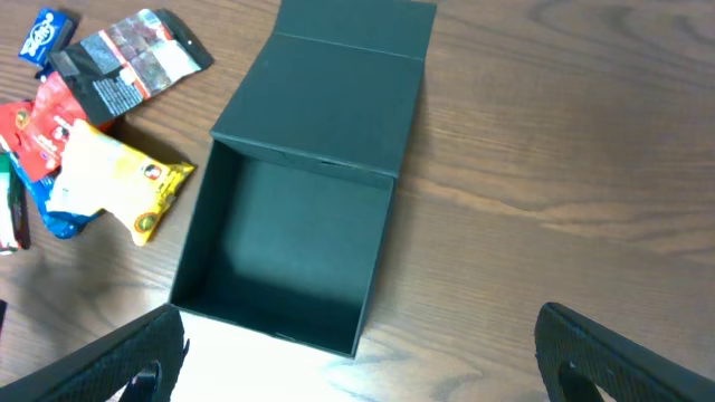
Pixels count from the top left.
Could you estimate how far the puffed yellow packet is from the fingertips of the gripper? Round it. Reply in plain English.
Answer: Approximately 0.43 m.
